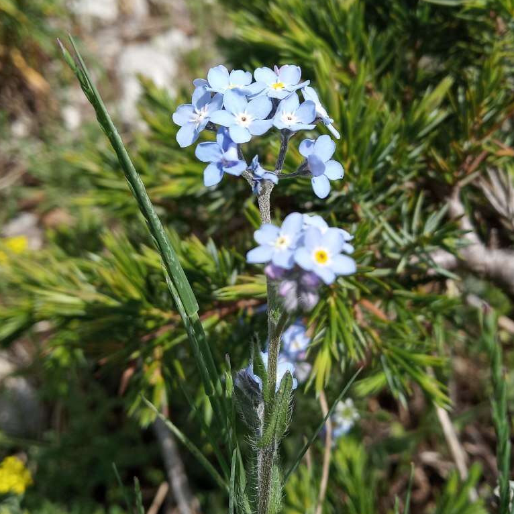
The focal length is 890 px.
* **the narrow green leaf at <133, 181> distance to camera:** 14.7 centimeters
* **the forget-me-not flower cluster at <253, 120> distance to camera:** 15.8 centimeters
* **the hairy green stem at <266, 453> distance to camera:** 16.0 centimeters
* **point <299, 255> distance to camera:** 14.4 centimeters
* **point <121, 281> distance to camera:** 21.3 centimeters
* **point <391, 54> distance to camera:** 24.0 centimeters
